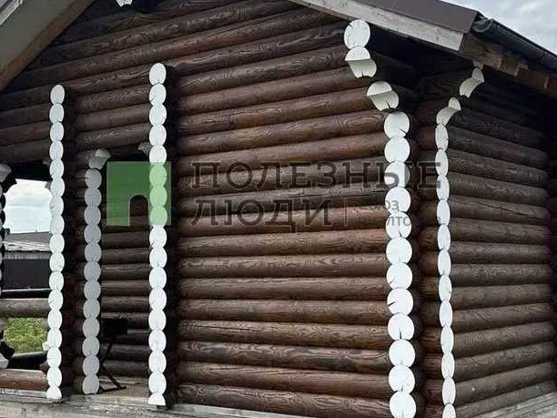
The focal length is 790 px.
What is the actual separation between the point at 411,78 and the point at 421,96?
0.16 meters

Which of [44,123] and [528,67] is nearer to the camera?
[528,67]

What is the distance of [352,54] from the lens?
18.0 ft

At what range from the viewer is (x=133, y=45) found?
7.62 metres

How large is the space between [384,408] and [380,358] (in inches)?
14.2

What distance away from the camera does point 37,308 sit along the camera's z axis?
26.4ft

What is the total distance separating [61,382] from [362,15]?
4.60 metres

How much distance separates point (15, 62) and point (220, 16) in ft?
8.74

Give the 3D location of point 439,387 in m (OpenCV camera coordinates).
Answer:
(1.15, 1.28, 5.66)

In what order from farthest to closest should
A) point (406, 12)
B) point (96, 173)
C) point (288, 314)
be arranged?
point (96, 173)
point (288, 314)
point (406, 12)

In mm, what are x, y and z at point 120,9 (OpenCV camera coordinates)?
(-1540, -1946, 7678)

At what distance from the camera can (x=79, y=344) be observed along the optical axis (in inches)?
305

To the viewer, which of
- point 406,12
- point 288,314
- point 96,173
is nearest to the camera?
point 406,12

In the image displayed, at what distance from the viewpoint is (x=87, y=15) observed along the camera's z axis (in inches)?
313

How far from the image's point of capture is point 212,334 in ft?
22.4

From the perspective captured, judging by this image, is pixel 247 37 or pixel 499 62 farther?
pixel 247 37

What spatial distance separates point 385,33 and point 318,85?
0.87 m

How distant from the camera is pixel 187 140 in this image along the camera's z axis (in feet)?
23.4

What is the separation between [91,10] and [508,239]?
4.62 metres

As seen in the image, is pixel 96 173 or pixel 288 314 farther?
pixel 96 173

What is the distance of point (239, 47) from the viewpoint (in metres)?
6.79

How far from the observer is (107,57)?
25.4 feet

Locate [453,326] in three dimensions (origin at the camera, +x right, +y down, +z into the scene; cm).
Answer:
(132, 88, 592)
